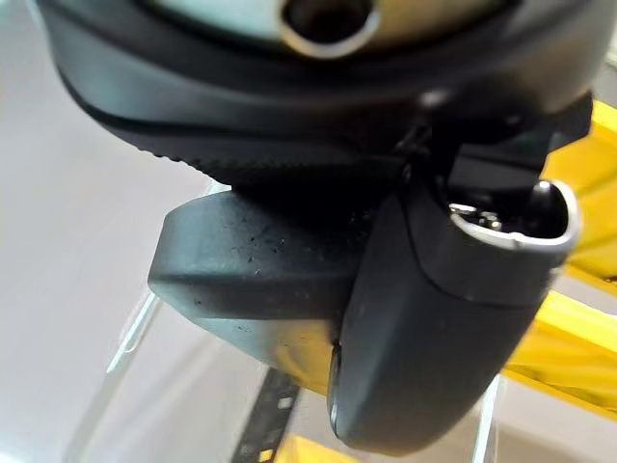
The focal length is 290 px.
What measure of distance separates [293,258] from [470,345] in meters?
0.048

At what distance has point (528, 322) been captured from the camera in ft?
0.203

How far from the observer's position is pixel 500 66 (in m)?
0.043

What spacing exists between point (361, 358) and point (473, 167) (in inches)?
2.12

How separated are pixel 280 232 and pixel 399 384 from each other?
0.169 feet

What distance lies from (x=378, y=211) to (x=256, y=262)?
0.118 ft

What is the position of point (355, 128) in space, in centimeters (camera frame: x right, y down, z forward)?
(0.6, -2.1, 5.3)

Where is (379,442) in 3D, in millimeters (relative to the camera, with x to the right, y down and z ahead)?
(18, 63, 91)

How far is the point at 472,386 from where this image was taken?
72 mm

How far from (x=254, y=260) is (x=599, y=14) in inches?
3.22

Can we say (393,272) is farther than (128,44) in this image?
Yes

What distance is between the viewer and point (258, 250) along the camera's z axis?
82 mm

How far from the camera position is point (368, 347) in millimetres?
74

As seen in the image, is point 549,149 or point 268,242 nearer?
point 549,149

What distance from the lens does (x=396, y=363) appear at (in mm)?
71

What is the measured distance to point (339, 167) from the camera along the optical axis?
0.071 m

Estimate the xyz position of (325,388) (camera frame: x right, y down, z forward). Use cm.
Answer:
(0.1, 6.8, 13.6)

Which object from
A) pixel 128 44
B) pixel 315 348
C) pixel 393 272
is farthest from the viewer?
pixel 315 348

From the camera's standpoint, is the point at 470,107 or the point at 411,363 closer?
the point at 470,107

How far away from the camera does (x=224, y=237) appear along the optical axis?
86 millimetres

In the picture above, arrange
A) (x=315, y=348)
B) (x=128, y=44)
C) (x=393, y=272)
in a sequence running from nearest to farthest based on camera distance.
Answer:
(x=128, y=44), (x=393, y=272), (x=315, y=348)

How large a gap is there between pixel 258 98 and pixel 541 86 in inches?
1.80

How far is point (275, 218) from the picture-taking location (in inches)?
3.32
